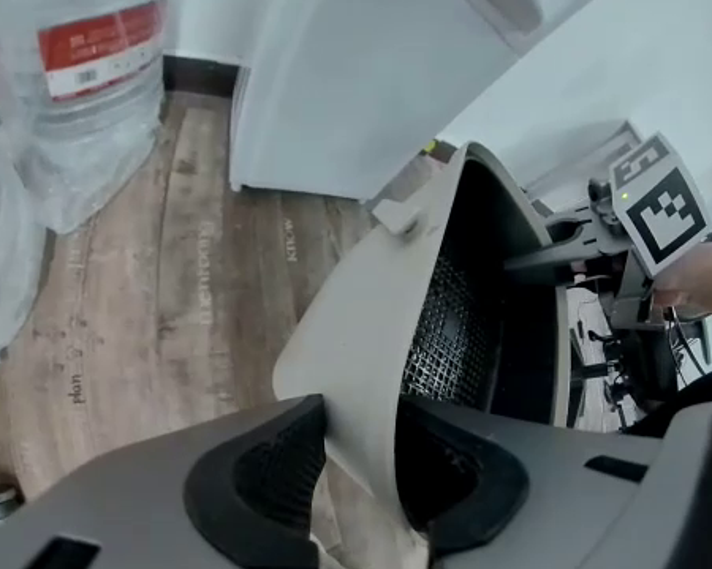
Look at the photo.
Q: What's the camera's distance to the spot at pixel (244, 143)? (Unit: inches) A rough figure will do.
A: Around 11 in.
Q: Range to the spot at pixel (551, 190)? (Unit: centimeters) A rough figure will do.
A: Around 103 cm.
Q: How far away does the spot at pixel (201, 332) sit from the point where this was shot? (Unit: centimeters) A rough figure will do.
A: 30 cm or so.
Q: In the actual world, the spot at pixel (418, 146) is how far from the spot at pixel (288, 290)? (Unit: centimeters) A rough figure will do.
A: Around 33 cm.
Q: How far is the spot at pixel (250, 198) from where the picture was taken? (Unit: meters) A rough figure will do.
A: Looks like 0.39 m.
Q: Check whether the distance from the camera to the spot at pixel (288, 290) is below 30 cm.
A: Nope
